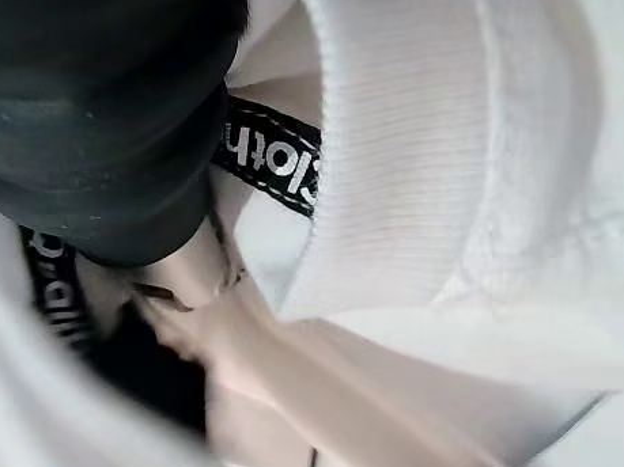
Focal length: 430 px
Of point 428,154 and point 271,129, which sits deeper in the scene?
[A] point 428,154 [B] point 271,129
-> B
Point 358,268 nearer to the lens than point 373,365?
[A] Yes [B] No
-> A
dist point 428,154 to point 522,265?
[A] 0.027 m [B] 0.047 m
-> A
Where along the depth axis is point 522,265, counting from the camera?
[A] 0.077 m [B] 0.036 m
-> A
Point 358,268 and point 373,365: distance?
[A] 0.078 m [B] 0.041 m
-> A
how far away is point 71,304 from the camera in this shot
[A] 0.087 m [B] 0.040 m
-> A
Depth reading at point 494,204?
[A] 0.026 m [B] 0.016 m [C] 0.043 m [D] 0.071 m
-> D
Between point 271,129 and point 71,304, what's the distance?
[A] 0.036 m [B] 0.058 m [C] 0.152 m [D] 0.094 m
-> B
